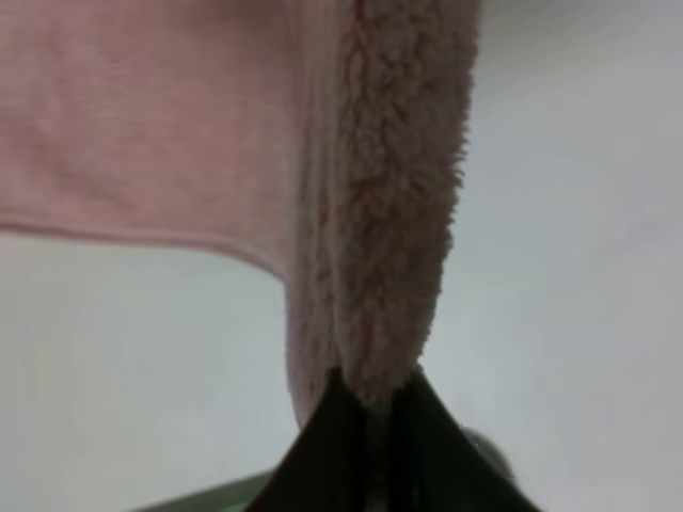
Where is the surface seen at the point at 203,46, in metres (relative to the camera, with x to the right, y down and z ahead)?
(-0.047, -0.072, 0.226)

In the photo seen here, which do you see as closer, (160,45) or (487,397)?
(160,45)

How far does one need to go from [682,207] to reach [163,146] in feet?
0.641

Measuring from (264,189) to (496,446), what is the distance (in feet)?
0.486

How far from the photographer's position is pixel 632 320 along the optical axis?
0.262 metres

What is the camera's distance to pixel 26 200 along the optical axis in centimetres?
24.8

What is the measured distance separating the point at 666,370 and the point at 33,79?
0.876ft

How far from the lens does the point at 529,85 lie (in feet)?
0.778

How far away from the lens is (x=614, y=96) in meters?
0.237

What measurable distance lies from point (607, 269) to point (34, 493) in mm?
270

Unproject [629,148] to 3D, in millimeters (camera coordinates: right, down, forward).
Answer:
(107, -39, 242)

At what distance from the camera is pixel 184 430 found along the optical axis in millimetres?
287

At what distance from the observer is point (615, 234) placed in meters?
0.252

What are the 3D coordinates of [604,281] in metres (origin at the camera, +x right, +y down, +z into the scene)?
(0.104, 0.011, 0.258)

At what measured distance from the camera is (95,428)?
0.947 feet

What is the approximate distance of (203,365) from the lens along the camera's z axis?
277mm

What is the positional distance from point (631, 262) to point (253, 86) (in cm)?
15.9

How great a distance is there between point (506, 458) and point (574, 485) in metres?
0.033

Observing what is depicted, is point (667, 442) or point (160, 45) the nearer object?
point (160, 45)

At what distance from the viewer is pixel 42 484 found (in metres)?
0.299
